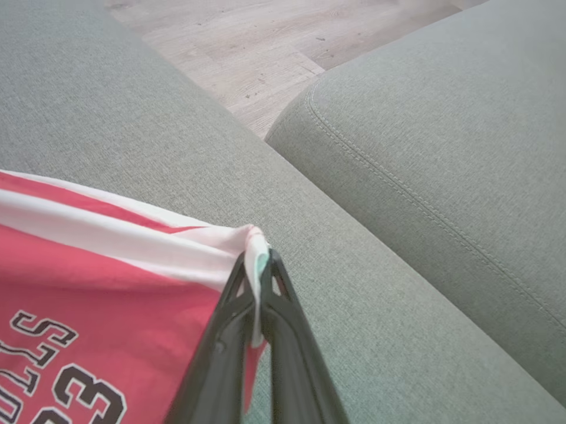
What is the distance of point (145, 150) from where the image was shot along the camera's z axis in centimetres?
21.1

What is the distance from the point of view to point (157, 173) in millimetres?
201

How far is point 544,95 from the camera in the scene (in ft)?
1.401

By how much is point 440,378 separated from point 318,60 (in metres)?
1.082

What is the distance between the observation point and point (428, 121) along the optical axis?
13.77 inches

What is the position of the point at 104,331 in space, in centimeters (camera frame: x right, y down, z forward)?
(-8.4, 5.6, 12.5)

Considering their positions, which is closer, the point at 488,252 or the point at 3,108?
the point at 3,108

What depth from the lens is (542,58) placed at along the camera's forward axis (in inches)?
19.90

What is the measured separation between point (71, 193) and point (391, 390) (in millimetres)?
214

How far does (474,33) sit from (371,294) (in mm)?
539

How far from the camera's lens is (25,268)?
0.122m

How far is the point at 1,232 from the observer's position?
12.6 centimetres

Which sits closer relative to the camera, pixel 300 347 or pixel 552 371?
pixel 300 347

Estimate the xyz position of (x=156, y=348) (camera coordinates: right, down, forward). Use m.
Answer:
(-0.059, 0.064, 0.125)

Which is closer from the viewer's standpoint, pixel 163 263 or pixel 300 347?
pixel 300 347

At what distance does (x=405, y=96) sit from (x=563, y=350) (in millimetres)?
303

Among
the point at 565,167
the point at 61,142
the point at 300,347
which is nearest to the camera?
the point at 300,347

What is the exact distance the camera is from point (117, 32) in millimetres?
311

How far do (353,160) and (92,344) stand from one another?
296 mm

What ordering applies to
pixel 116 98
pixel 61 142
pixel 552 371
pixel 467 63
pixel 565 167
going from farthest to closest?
pixel 467 63 > pixel 565 167 > pixel 552 371 > pixel 116 98 > pixel 61 142

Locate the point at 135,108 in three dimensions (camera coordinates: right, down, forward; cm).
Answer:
(-12.3, -8.7, 23.7)

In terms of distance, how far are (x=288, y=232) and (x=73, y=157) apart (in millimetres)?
157

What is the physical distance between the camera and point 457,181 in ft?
1.041
